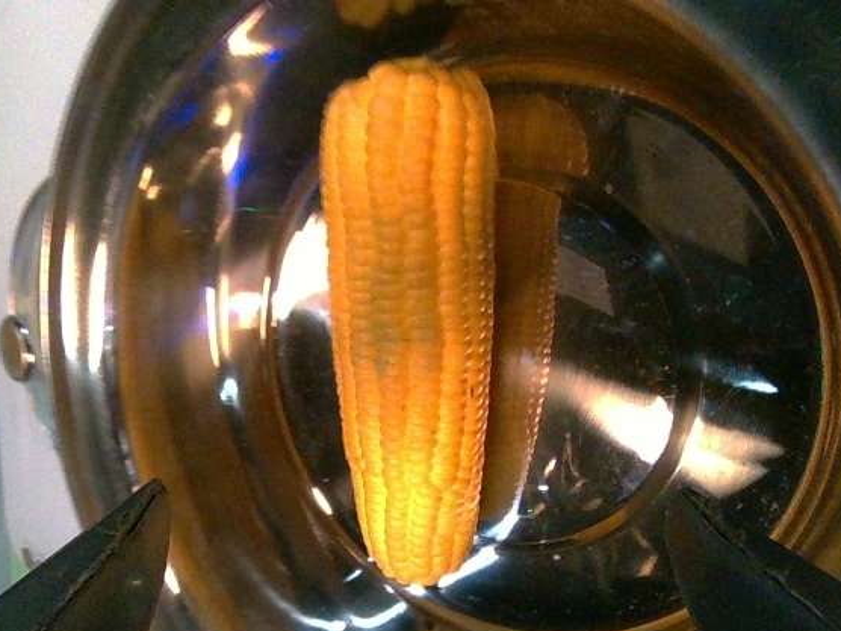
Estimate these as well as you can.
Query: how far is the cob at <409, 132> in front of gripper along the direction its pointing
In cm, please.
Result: about 7.0 cm
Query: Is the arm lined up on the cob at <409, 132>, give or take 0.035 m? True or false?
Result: false
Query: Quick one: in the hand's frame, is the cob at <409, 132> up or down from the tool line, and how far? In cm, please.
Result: up 4.8 cm
